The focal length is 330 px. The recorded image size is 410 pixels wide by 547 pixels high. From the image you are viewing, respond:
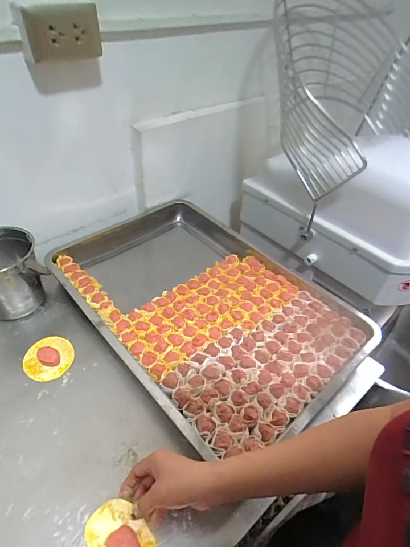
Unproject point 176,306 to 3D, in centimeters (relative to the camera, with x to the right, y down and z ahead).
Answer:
(-5.4, 6.3, 64.2)

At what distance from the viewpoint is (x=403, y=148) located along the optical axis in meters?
0.768

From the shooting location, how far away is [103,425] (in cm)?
50.6

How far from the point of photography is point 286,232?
893mm

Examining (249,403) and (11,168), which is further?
(11,168)

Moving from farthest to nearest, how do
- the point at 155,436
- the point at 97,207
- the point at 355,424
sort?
the point at 97,207 > the point at 155,436 > the point at 355,424

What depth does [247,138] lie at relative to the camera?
3.251 ft

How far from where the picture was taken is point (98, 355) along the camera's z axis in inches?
23.27

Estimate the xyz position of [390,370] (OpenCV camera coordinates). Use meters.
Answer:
(0.614, 0.321, 1.100)

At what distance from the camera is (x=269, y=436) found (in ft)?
1.547

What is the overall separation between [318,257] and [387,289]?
0.566ft

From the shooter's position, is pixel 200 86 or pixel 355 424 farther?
pixel 200 86

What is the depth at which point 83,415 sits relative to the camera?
516 mm

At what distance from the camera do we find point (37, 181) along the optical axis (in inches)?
27.06

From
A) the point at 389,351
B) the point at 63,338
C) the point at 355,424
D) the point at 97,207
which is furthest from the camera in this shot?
the point at 389,351

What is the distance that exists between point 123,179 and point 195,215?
0.678 ft

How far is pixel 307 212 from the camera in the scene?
797 mm

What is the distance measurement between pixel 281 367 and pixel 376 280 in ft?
1.139

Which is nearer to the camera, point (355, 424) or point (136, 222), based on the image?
point (355, 424)

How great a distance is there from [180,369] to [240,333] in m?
0.130

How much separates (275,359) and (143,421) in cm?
23.7

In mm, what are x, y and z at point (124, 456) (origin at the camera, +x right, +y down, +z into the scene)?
(-114, 259, 472)

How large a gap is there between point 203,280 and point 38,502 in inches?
17.47
